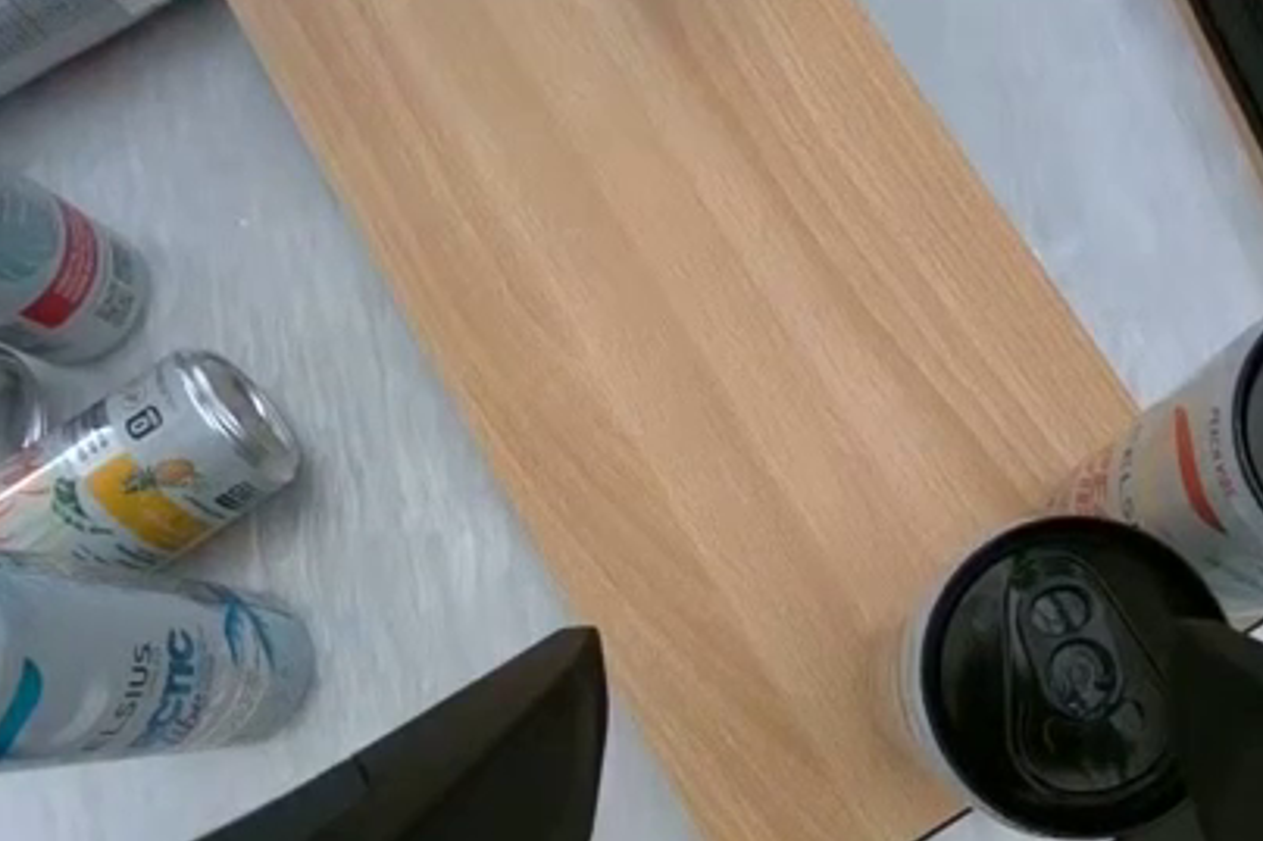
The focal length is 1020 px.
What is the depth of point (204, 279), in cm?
40.0
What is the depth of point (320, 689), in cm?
37.2
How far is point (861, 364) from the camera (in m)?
0.343
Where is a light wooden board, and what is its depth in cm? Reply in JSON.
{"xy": [764, 354], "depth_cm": 34.4}
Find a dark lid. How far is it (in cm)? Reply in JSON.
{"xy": [1061, 608], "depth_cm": 17.3}
